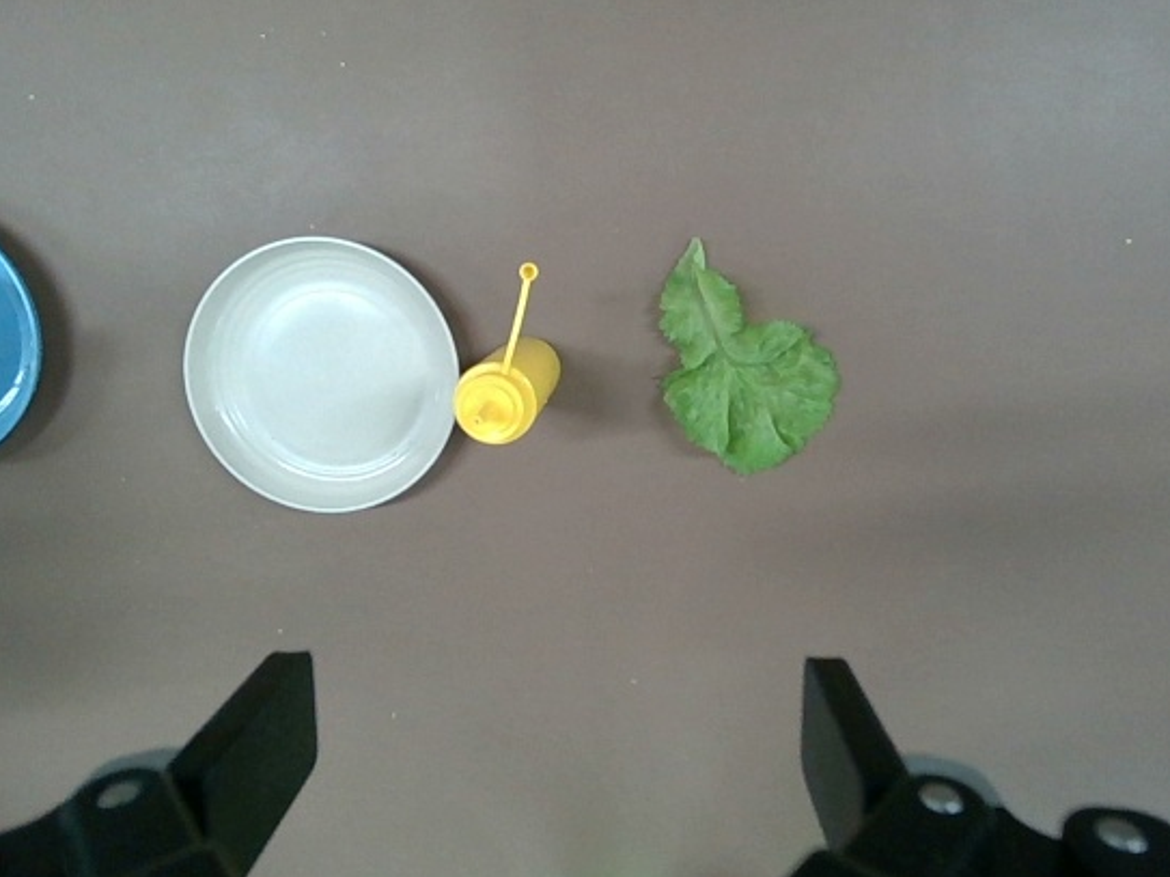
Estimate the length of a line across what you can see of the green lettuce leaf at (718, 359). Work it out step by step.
Physical size: about 14.0 cm
Opposite edges: (662, 313), (809, 436)
Size in pixels = sqrt((809 - 662)^2 + (436 - 313)^2) = 192 px
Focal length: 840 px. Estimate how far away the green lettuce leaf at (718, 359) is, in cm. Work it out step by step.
Distance from the camera = focal length * physical size / size in pixels = 840 * 14.0 / 192 = 61.2 cm
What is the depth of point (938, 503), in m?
0.62
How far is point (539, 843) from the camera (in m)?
0.67
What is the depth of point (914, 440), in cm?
61.5
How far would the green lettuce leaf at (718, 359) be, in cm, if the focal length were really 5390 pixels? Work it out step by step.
Distance from the camera = focal length * physical size / size in pixels = 5390 * 14.0 / 192 = 393.0 cm
